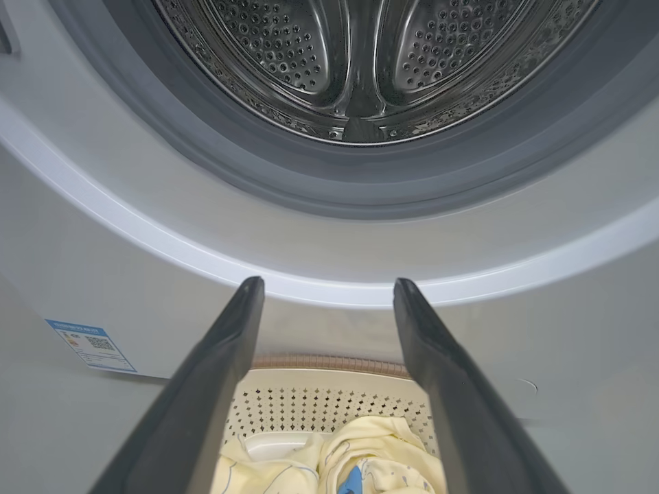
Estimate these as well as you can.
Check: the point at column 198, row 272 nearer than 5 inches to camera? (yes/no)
no

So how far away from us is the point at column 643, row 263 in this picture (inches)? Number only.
8.3

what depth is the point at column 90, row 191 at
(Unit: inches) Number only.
8.8

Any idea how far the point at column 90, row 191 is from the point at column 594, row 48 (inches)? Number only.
11.9

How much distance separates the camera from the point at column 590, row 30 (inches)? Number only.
6.2

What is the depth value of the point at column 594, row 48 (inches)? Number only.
6.2

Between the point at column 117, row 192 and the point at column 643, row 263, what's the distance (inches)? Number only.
13.7

